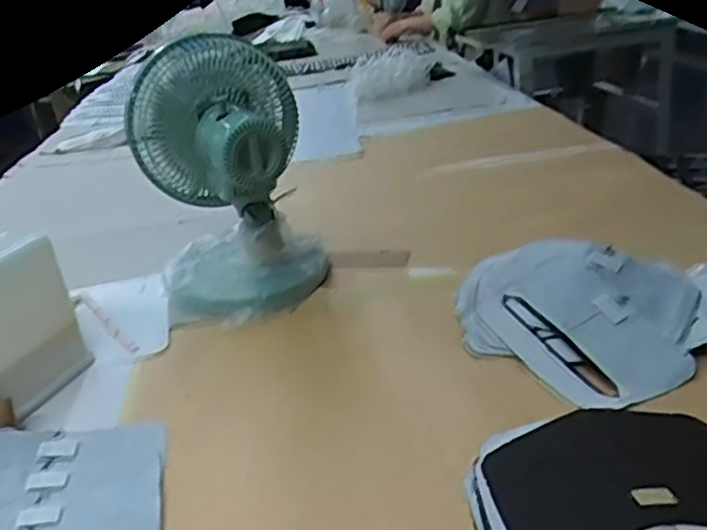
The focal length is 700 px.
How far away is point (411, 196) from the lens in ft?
4.479

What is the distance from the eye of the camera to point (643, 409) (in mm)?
607

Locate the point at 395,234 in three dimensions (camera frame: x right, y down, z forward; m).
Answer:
(0.086, -0.062, 1.428)

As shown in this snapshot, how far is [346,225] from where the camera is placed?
4.933 feet

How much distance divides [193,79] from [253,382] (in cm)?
37.2

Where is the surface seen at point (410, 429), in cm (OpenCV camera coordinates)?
(5.5, 15.8, 67.0)

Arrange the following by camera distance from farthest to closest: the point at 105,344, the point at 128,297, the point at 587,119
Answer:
the point at 587,119 → the point at 128,297 → the point at 105,344

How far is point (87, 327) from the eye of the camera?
2.836 feet

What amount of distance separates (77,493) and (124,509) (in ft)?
0.164

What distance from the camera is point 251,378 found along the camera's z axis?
2.504 ft

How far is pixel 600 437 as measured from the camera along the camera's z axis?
543mm

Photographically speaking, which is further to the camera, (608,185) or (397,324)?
(608,185)

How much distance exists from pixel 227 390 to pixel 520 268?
34.1 centimetres

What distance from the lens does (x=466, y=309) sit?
2.546 ft

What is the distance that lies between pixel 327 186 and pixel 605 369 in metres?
0.933

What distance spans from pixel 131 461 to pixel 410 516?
25.3cm

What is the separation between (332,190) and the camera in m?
1.502

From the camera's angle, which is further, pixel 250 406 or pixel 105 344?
pixel 105 344

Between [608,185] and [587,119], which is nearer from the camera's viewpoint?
[608,185]

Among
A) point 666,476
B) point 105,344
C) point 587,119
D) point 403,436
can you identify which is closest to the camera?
point 666,476

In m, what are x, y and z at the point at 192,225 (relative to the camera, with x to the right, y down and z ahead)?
(-0.264, -0.064, 1.147)

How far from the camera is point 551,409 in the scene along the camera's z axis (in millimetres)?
641

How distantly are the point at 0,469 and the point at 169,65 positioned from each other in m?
0.493
